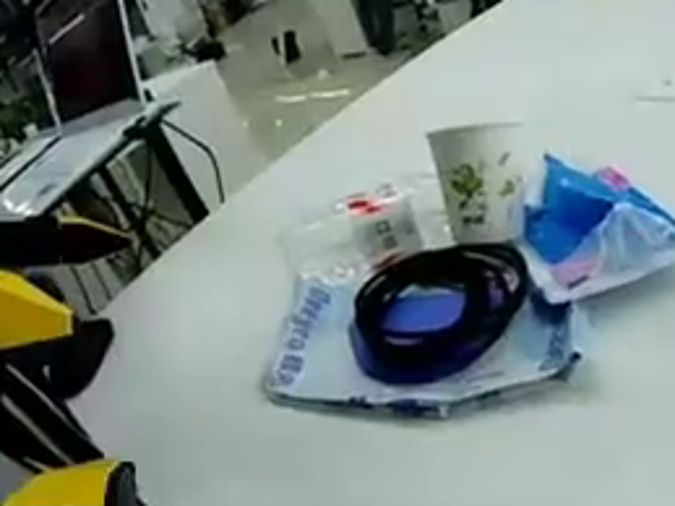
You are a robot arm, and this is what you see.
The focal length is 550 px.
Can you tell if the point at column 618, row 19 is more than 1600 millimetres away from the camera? Nope
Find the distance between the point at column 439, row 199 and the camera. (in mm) 484 millimetres
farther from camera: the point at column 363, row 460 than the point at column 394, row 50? Nope
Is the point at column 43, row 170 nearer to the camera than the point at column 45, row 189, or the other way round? The point at column 45, row 189
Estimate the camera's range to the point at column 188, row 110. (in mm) 2007 millimetres
